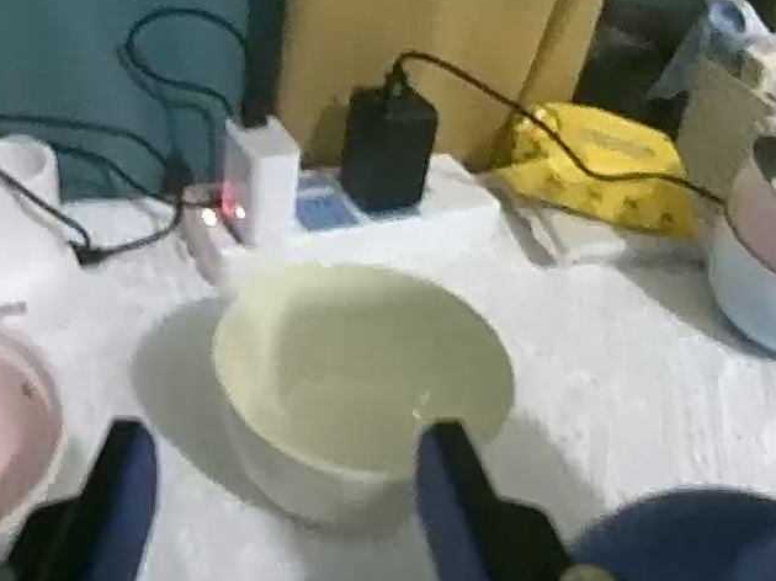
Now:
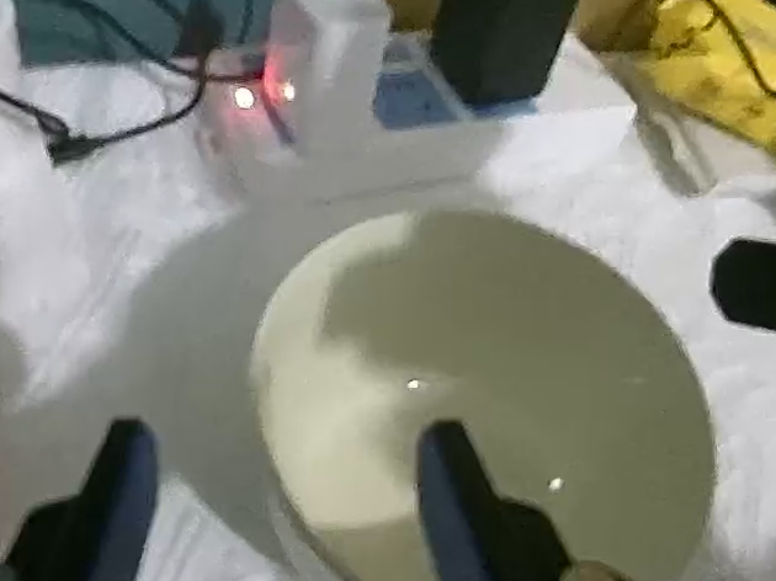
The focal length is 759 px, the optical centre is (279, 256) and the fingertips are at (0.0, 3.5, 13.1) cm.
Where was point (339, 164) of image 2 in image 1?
[274, 252]
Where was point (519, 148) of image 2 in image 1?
[409, 242]
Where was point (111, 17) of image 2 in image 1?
[117, 166]
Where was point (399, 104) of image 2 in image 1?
[318, 214]
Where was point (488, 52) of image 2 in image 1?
[376, 172]
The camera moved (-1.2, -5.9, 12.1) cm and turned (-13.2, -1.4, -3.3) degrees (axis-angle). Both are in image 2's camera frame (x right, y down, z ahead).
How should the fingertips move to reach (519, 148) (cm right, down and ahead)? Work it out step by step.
Same point in image 1: (409, 242)
Lens distortion: too large to triangulate
Depth by eye ≈ 30.9 cm
Right of the camera ≈ 10.2 cm
Down from the camera ≈ -4.6 cm
Offset = (right, down, depth) - fingertips = (10.2, -4.6, 30.9) - (0.0, 3.5, 13.1) = (10.2, -8.1, 17.8) cm
Would closing now pinch that exact spot? no
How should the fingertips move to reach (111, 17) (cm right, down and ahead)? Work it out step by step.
Same point in image 1: (117, 166)
Lens distortion: too large to triangulate
Depth by eye ≈ 29.8 cm
Right of the camera ≈ -7.0 cm
Down from the camera ≈ -9.9 cm
Offset = (right, down, depth) - fingertips = (-7.0, -9.9, 29.8) - (0.0, 3.5, 13.1) = (-7.0, -13.4, 16.7) cm
Would closing now pinch that exact spot? no
